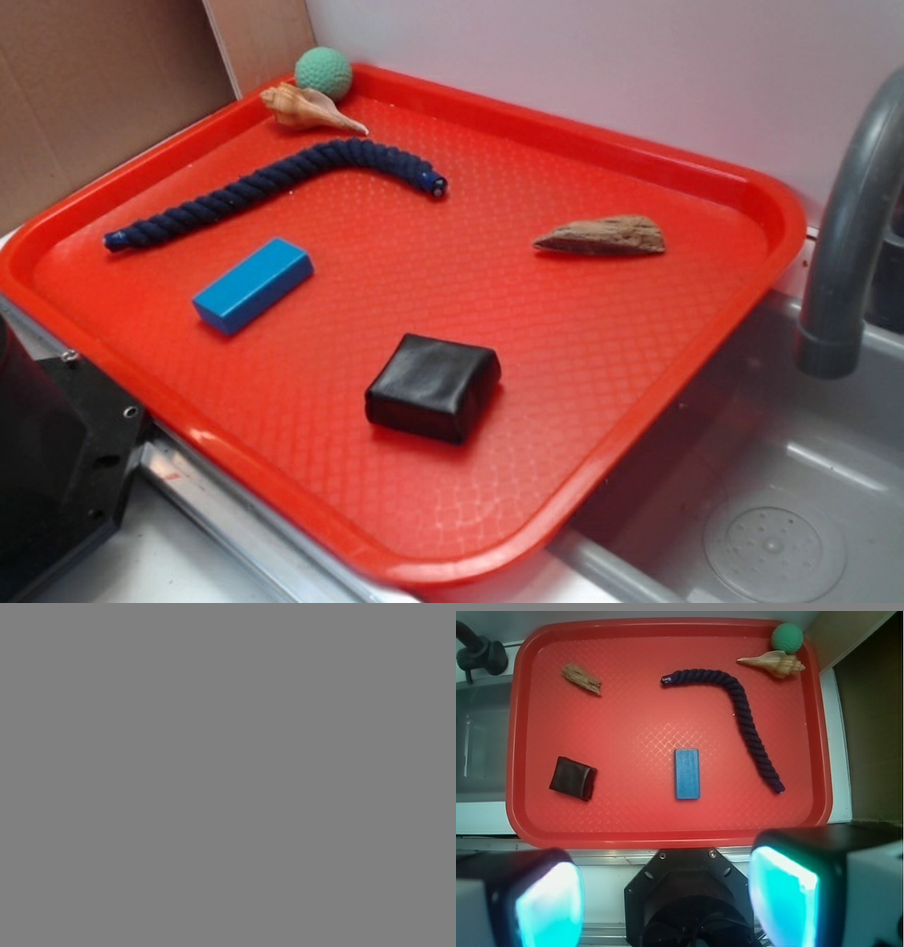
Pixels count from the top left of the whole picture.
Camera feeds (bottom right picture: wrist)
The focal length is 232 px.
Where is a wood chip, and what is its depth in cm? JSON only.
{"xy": [582, 679], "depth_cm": 28.7}
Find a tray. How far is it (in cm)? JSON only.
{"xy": [666, 821], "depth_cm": 28.8}
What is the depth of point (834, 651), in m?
0.26
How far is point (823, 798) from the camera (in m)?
0.28
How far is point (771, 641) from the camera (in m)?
0.30
